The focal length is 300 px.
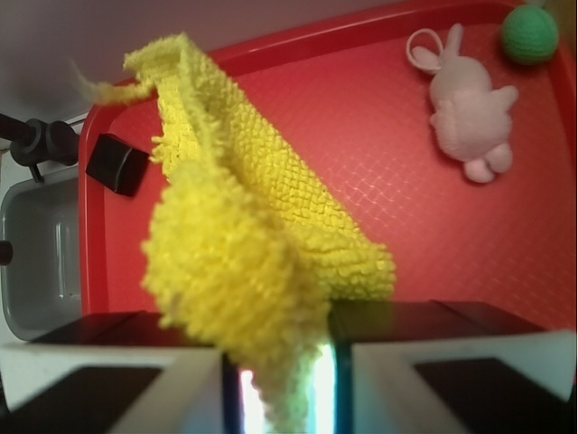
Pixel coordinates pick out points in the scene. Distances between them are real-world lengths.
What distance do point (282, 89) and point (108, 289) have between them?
0.779 feet

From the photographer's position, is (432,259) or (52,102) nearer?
(432,259)

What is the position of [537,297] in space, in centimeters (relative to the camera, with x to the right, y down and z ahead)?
(17.2, 4.9, 17.9)

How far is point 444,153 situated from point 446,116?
0.031m

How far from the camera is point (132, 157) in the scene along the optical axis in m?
0.258

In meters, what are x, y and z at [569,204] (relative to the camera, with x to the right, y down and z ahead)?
(0.195, -0.011, 0.177)

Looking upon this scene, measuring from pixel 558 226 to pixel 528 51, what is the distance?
0.114m

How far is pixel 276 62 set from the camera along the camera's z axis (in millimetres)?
236

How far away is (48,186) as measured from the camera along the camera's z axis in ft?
1.046

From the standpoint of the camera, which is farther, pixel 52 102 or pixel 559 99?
pixel 52 102

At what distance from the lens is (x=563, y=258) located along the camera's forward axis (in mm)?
176

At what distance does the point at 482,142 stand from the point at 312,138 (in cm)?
11.2

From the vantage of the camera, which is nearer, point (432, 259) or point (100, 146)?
point (432, 259)

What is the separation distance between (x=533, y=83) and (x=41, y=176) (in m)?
0.464

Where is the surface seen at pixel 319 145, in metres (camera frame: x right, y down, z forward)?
(0.034, -0.058, 0.225)

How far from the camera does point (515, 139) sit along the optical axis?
0.188 m

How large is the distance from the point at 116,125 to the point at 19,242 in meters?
0.198

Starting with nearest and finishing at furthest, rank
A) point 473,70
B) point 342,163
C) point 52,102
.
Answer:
1. point 473,70
2. point 342,163
3. point 52,102

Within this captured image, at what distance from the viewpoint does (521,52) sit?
0.171 metres

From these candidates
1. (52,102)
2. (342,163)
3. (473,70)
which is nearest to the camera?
(473,70)

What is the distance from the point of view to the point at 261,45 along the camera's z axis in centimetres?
22.9

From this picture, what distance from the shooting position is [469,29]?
19.7 centimetres

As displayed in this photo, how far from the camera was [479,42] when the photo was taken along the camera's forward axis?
0.638 feet
